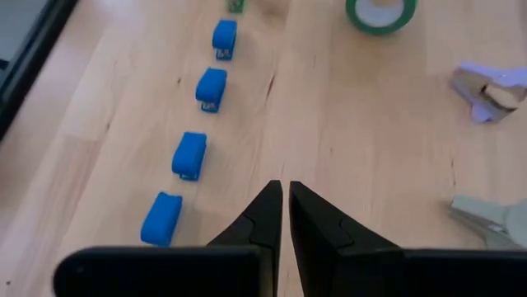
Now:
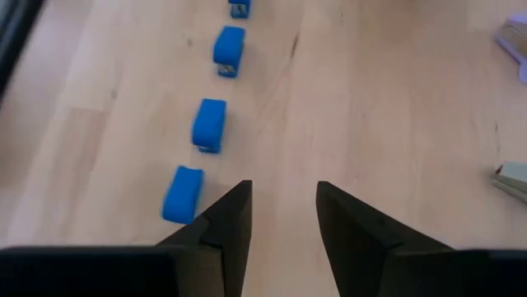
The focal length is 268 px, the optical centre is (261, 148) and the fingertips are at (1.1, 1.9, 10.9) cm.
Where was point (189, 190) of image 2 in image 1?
[167, 214]
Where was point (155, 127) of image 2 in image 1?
[141, 156]
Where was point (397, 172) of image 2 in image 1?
[359, 202]
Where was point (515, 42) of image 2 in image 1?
[466, 86]
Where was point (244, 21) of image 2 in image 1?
[227, 62]
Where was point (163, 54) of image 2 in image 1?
[154, 91]
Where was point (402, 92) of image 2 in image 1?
[366, 128]
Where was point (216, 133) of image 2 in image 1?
[196, 162]
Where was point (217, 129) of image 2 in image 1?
[197, 160]
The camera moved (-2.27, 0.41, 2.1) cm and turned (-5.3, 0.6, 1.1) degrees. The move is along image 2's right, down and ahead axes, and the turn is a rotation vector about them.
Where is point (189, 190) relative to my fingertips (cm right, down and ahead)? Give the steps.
Match in image 1: (167, 214)
Lens distortion: small
Without the rotation = (167, 214) rotated by (5.3, -0.6, -1.1) degrees = (167, 190)
Disparity in x = 167 - 189 = -22 px
Pixels from centre = 167 - 261 = -94 px
Depth = (focal length * move right - pixels from centre * move ahead) / disparity = (268 * (-2.27) - (-94) * 2.1) / (-22) = (-608.36 - (-197.4)) / (-22) = -410.96 / (-22) = 18.7 cm
Right of the camera = (x - centre x) * depth / focal length = (189 - 261) * 18.7 / 268 = -5.0 cm
Down from the camera = (y - centre y) * depth / focal length = (190 - 148) * 18.7 / 268 = 2.9 cm
From the fingertips = (right, down, depth) - fingertips = (-5.0, 2.9, 18.7) - (1.1, 1.9, 10.9) = (-6.1, 1.0, 7.8) cm
Between the fingers? no
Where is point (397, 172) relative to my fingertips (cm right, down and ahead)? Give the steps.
Match in image 1: (359, 202)
Lens distortion: small
Without the rotation = (359, 202) rotated by (5.3, -0.6, -1.1) degrees = (355, 175)
Disparity in x = 355 - 397 = -42 px
Pixels from centre = 355 - 261 = 94 px
Depth = (focal length * move right - pixels from centre * move ahead) / disparity = (268 * (-2.27) - 94 * 2.1) / (-42) = (-608.36 - 197.4) / (-42) = -805.76 / (-42) = 19.2 cm
Right of the camera = (x - centre x) * depth / focal length = (397 - 261) * 19.2 / 268 = 9.7 cm
Down from the camera = (y - centre y) * depth / focal length = (172 - 148) * 19.2 / 268 = 1.7 cm
From the fingertips = (right, down, depth) - fingertips = (9.7, 1.7, 19.2) - (1.1, 1.9, 10.9) = (8.6, -0.2, 8.3) cm
Between the fingers? no
